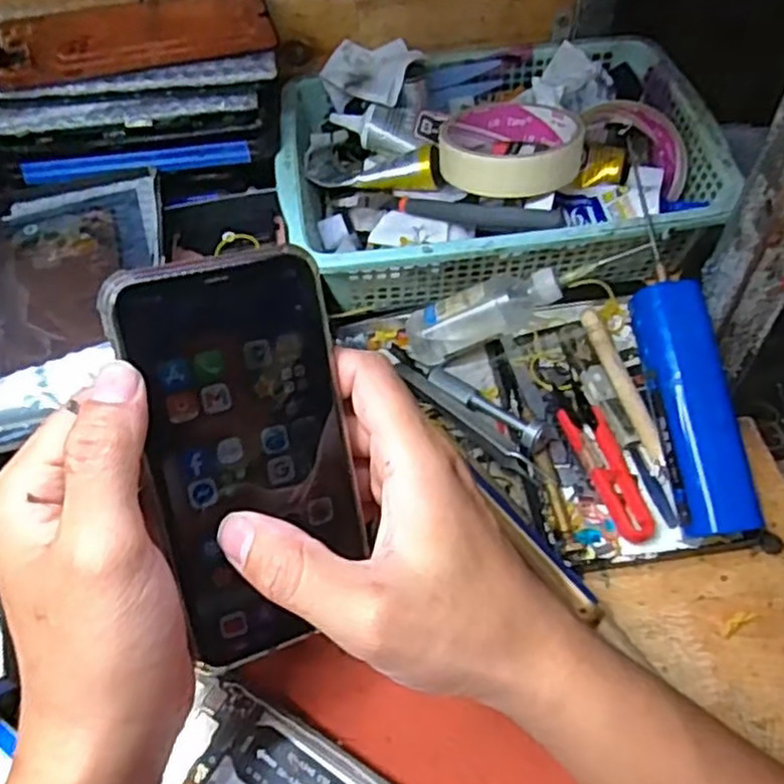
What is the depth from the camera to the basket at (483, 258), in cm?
47.5
